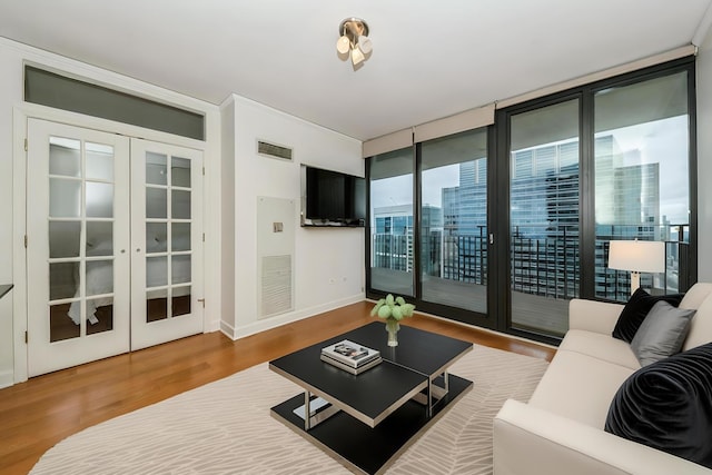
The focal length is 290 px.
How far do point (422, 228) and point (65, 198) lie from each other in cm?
376

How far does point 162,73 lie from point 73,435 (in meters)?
2.80

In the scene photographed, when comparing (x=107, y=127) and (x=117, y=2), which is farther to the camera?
(x=107, y=127)

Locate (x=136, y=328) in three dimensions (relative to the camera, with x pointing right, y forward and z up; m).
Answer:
(-2.10, 2.81, -0.87)

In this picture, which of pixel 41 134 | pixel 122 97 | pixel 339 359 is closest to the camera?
pixel 339 359

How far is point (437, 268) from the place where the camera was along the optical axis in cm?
399

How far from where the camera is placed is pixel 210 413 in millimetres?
1864

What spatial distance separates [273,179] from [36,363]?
8.44ft

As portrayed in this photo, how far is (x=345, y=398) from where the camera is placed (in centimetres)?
138

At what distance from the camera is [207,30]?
211 centimetres

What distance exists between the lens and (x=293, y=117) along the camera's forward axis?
364cm

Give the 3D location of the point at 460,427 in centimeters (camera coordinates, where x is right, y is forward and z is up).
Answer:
(61, 172, -112)

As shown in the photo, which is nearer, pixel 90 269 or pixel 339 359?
pixel 339 359

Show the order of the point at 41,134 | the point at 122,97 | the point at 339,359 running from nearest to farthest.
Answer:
the point at 339,359, the point at 41,134, the point at 122,97

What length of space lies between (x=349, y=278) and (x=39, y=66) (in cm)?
383

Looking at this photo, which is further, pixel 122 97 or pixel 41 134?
pixel 122 97

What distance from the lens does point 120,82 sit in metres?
2.68

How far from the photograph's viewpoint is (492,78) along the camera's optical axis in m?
2.75

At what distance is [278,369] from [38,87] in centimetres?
297

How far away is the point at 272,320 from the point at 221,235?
3.78ft

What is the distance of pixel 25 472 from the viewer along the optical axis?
4.70 ft

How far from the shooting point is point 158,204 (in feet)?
9.65

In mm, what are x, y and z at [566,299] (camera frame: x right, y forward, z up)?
(2132, 2971, -630)
